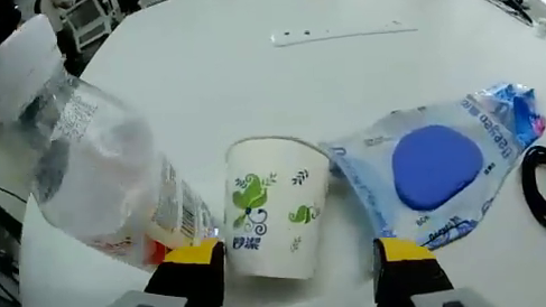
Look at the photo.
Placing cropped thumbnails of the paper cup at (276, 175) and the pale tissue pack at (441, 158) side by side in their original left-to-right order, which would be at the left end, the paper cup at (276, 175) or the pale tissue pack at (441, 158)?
the paper cup

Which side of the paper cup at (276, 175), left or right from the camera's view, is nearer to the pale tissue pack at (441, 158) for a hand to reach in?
right

